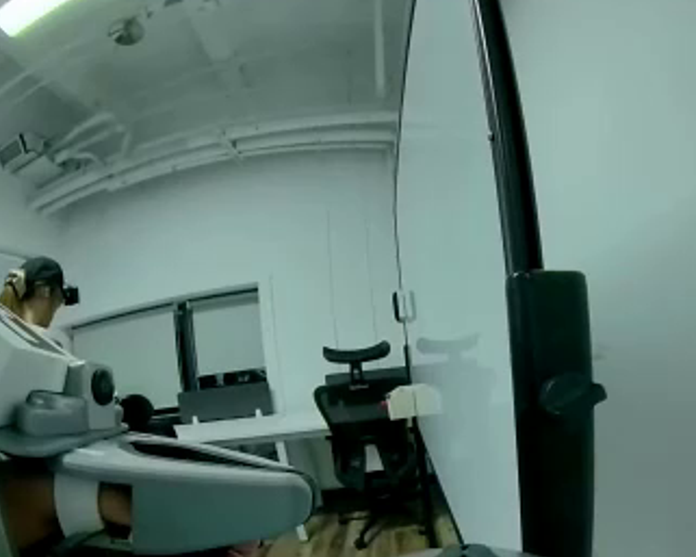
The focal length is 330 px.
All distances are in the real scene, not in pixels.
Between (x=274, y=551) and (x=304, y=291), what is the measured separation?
1.964 meters

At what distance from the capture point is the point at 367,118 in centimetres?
259.2

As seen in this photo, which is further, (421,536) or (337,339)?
(337,339)

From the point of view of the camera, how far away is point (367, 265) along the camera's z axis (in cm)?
280.9

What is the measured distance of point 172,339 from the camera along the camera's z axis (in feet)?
10.249

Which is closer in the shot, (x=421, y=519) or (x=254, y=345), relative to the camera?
(x=421, y=519)

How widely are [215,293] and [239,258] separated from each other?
36.3 centimetres

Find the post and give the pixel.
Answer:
(549, 412)

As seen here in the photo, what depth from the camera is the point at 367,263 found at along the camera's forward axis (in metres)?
2.813

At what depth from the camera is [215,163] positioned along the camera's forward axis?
3.237m

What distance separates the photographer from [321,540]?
1.779m

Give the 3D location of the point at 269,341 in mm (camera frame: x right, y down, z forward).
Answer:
(-653, 493, 2786)

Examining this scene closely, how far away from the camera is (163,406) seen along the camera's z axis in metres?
3.042

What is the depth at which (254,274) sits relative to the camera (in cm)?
295.9

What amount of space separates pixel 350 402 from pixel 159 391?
2.273 meters

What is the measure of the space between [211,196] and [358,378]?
2344 mm

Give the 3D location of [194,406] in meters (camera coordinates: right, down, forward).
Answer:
(-1.395, 1.015, 2.783)

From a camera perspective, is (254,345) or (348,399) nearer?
(348,399)
